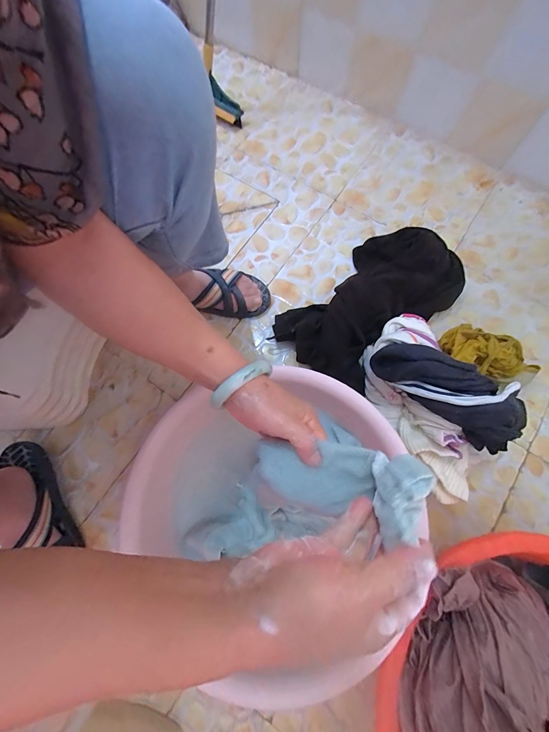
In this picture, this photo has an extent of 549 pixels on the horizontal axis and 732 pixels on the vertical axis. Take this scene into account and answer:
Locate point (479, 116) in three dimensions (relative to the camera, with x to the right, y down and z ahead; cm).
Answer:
(61.8, -75.3, 91.0)

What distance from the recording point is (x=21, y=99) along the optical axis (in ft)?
0.524

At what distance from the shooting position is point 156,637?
163 millimetres

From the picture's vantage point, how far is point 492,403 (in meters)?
0.406

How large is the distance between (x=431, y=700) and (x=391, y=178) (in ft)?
3.058

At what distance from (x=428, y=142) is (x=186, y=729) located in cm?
124.4

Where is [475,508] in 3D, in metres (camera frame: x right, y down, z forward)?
(0.354, 0.251, 0.531)

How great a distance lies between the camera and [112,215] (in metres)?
0.261

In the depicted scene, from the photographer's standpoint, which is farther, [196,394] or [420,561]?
[196,394]

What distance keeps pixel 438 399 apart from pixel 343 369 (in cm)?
17.6

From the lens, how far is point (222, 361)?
0.306 metres

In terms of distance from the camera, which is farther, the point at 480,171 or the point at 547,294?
the point at 480,171

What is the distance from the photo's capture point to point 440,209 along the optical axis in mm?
700

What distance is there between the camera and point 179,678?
0.515 ft

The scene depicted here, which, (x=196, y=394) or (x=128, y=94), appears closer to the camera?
(x=128, y=94)

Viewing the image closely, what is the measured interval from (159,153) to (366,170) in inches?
27.20

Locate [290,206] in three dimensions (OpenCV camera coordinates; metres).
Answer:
(0.038, -0.380, 0.720)

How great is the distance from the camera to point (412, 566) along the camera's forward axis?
189mm

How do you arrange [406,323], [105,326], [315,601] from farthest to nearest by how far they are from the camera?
1. [406,323]
2. [105,326]
3. [315,601]

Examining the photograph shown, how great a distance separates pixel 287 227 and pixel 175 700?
89.7cm

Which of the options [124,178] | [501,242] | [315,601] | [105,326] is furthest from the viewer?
[501,242]

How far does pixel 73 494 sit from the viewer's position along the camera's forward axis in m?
0.546

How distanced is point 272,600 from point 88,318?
10.50 inches
